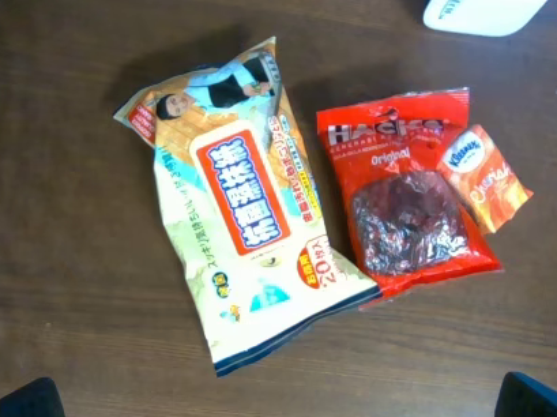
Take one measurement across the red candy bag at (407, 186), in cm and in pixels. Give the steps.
Actual span ~ 14.3 cm
Opposite edges: (390, 98), (427, 283)
Span in pixels = sqrt((427 - 390)**2 + (283 - 98)**2) = 189 px
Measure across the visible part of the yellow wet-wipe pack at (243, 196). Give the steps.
Actual span ~ 20.5 cm
Opposite edges: (193, 72), (298, 332)
Span in pixels = sqrt((298 - 193)**2 + (332 - 72)**2) = 280 px
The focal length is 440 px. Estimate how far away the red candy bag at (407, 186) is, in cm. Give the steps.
Depth = focal length * actual span / span in pixels = 440 * 14.3 / 189 = 33.3 cm
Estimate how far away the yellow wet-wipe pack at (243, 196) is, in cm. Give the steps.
Depth = focal length * actual span / span in pixels = 440 * 20.5 / 280 = 32.2 cm
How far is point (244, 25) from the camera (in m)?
0.369
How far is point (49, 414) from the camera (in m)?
0.090
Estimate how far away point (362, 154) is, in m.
0.345
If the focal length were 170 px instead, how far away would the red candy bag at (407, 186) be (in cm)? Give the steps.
Depth = focal length * actual span / span in pixels = 170 * 14.3 / 189 = 12.9 cm
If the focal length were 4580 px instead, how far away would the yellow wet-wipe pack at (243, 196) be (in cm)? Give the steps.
Depth = focal length * actual span / span in pixels = 4580 * 20.5 / 280 = 335.3 cm
